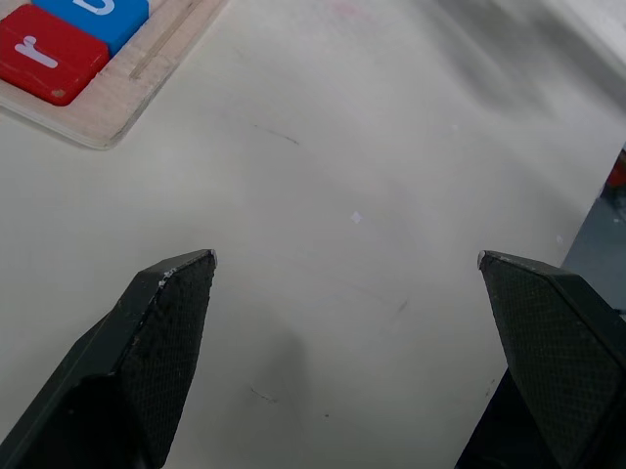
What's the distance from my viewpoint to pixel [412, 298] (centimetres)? 16.2 centimeters
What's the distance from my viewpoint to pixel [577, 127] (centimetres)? 27.5 centimeters
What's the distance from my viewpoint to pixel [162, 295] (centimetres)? 6.8 centimeters
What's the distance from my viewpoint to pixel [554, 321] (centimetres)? 7.1 centimeters
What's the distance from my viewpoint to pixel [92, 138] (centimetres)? 13.2 centimeters
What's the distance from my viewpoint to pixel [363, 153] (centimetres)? 18.3 centimeters
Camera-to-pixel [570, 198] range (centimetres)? 23.5 centimeters
